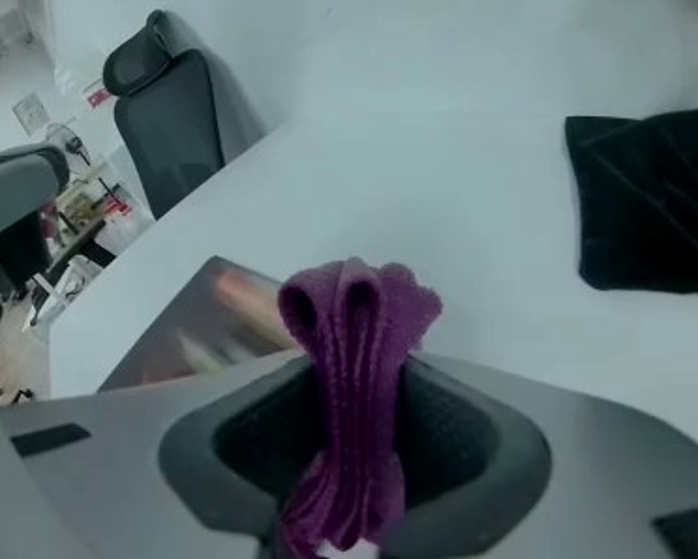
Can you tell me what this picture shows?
A gripper holds a folded purple cloth over a white table with a dark cloth and a colourful printed item on it, with office chairs in the background.
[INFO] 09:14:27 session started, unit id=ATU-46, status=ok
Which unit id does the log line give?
The log line gives the unit id ATU-46.
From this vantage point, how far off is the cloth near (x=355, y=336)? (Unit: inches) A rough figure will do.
4 inches
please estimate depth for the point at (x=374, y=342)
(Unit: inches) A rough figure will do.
4 inches
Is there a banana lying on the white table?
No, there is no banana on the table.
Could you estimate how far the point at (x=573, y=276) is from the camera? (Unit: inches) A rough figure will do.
6 inches
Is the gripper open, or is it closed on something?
Closed on a purple cloth.
